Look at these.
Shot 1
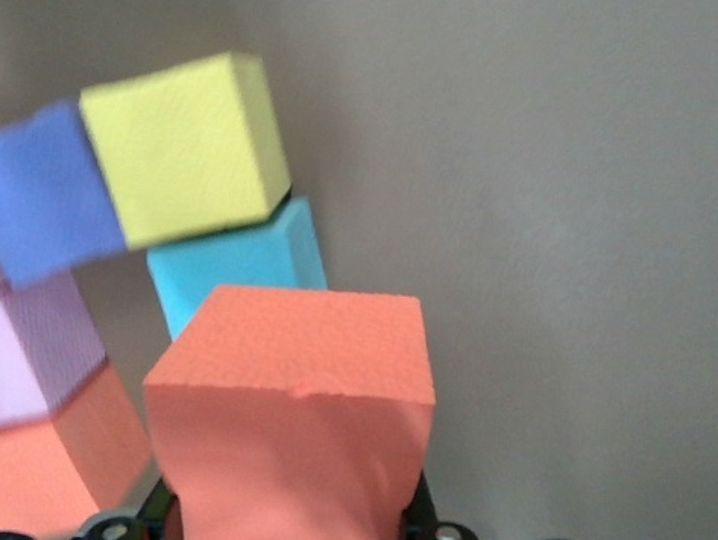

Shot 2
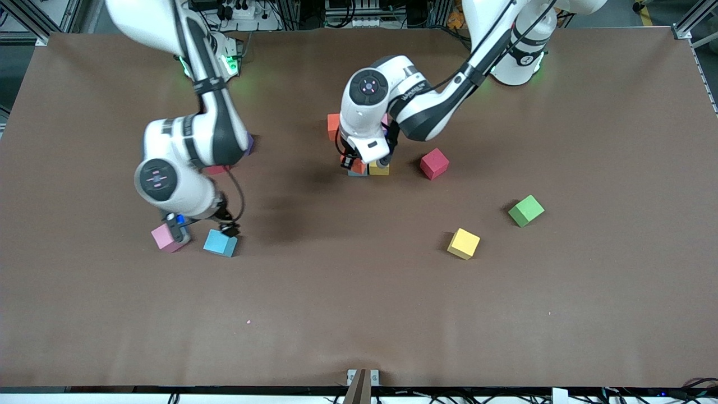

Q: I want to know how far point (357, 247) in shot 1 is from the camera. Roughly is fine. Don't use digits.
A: twenty-nine centimetres
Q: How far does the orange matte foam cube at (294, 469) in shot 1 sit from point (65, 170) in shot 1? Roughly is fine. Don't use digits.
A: seventeen centimetres
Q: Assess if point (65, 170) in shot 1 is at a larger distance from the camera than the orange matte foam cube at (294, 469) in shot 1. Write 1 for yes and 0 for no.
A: 1
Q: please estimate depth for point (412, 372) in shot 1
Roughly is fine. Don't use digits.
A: twelve centimetres
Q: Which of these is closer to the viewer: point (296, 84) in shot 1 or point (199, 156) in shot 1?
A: point (199, 156) in shot 1
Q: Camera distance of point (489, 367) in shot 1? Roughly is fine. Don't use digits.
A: thirty-one centimetres
